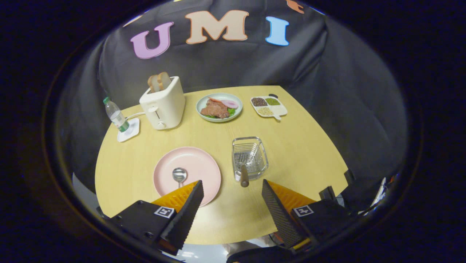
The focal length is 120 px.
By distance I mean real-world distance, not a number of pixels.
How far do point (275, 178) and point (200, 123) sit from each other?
1.152 feet

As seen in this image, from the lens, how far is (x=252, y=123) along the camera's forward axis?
1.550 ft

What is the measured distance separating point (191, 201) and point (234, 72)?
734 millimetres

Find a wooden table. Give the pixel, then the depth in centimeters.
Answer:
[302, 146], 41.0 centimeters

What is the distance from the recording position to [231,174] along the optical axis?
1.079ft

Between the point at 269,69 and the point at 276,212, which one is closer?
the point at 276,212

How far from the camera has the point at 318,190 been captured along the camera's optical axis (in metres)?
0.284

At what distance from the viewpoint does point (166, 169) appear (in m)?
0.303

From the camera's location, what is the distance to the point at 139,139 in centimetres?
37.0

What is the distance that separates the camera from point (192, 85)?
639mm

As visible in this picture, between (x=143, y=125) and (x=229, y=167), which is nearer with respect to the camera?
(x=229, y=167)

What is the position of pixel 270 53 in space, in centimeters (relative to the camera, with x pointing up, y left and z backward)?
(56.5, -21.1, -52.2)

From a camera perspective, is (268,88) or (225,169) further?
(268,88)

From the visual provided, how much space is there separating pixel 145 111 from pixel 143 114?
21.9 cm

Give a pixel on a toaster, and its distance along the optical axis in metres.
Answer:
(164, 104), 0.318 metres

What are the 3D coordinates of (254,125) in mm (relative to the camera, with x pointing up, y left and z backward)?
(48, -75, -465)

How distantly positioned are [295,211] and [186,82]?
777mm

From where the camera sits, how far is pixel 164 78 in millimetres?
328

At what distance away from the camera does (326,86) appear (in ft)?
1.838
